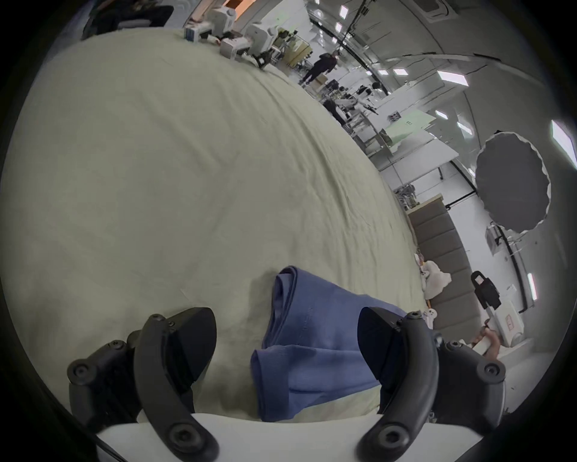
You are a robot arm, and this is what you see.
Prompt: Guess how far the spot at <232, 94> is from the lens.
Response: 20.1 centimeters

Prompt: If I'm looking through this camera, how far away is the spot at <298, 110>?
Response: 38.4 centimeters

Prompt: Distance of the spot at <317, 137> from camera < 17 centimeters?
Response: no

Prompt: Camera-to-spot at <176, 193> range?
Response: 10.0 centimeters

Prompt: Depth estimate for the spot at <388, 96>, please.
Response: 361.5 centimeters

